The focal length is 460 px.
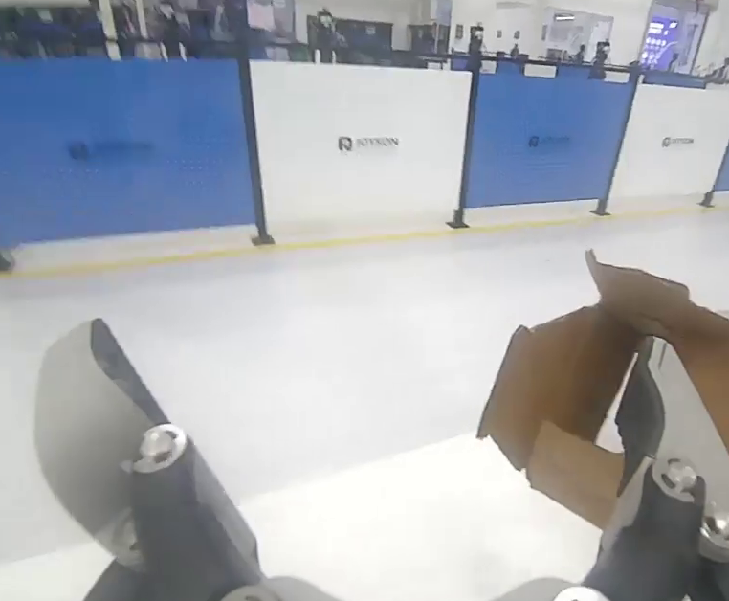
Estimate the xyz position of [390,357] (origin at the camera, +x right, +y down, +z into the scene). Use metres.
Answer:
(0.123, 0.263, 2.122)

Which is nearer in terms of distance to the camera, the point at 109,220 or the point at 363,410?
the point at 363,410

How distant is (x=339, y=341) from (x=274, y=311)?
0.447 metres

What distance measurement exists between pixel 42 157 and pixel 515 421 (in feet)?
10.395

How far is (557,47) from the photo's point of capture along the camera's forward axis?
5217mm

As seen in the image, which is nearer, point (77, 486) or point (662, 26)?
point (77, 486)

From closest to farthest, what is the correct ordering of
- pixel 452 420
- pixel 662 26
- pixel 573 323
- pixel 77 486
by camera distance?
pixel 77 486
pixel 573 323
pixel 452 420
pixel 662 26

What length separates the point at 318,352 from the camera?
7.058 feet

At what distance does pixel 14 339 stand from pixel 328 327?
56.75 inches

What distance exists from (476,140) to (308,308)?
1821 mm

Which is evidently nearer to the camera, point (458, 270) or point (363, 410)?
point (363, 410)

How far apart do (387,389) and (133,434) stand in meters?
1.867

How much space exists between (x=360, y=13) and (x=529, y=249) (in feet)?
11.726

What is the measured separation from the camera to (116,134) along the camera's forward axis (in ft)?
8.841

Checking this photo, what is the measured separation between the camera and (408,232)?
3.557 m

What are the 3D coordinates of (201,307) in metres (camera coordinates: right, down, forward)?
(-0.849, 0.040, 2.506)

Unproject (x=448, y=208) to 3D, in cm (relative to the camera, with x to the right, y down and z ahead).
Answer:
(64.8, -71.4, 353.3)

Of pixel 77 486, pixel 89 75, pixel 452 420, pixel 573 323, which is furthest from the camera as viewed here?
pixel 89 75

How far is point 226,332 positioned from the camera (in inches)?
90.93

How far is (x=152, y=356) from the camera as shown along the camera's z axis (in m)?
2.125

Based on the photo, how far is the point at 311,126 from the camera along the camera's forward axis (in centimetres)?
299.3

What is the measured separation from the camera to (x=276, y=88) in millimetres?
2833

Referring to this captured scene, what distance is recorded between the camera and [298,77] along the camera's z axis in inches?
111.52
